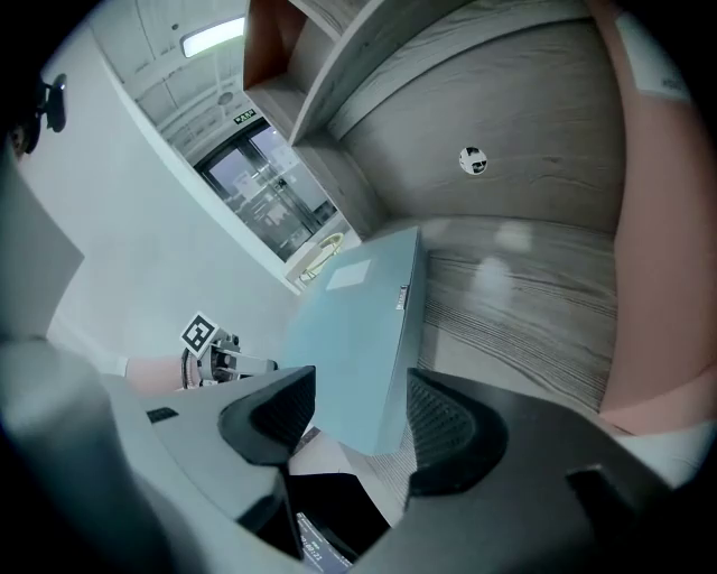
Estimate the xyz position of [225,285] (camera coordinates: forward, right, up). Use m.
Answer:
(0.478, -0.454, -0.002)

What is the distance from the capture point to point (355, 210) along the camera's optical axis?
1.544 feet

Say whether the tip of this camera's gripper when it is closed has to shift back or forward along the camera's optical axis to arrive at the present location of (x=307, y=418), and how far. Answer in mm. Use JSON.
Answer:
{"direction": "back", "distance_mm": 28}

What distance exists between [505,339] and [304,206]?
12.201 feet

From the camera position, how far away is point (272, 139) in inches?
92.87

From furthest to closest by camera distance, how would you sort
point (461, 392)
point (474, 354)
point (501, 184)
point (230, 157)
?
point (230, 157) → point (501, 184) → point (474, 354) → point (461, 392)

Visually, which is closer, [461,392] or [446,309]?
[461,392]

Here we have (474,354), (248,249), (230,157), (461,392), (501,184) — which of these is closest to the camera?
(461,392)

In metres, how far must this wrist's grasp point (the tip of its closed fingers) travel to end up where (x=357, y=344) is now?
0.091

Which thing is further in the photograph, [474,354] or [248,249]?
[248,249]

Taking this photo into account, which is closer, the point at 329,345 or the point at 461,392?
the point at 461,392

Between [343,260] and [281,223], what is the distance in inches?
134.58

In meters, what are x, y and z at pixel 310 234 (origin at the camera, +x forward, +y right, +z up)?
(3.494, -1.086, 1.078)

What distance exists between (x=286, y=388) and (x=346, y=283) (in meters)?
0.244

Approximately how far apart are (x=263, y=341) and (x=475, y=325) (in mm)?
678

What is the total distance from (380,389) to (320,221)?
373.5cm

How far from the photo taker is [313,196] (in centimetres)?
317.8

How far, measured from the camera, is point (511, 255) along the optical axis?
20.5 centimetres

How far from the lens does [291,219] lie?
10.507 ft

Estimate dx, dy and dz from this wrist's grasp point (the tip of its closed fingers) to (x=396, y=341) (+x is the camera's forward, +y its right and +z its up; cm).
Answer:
(6.5, 4.4, -0.7)

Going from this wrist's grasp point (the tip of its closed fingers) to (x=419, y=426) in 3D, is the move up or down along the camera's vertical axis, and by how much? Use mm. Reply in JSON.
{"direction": "down", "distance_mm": 19}

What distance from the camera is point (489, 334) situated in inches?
6.50

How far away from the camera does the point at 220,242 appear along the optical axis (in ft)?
1.449

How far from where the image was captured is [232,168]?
229.2 centimetres

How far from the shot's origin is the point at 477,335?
0.567 ft

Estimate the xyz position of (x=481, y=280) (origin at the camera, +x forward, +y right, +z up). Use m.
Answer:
(0.214, 0.174, 0.005)

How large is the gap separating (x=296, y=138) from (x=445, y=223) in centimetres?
39.7
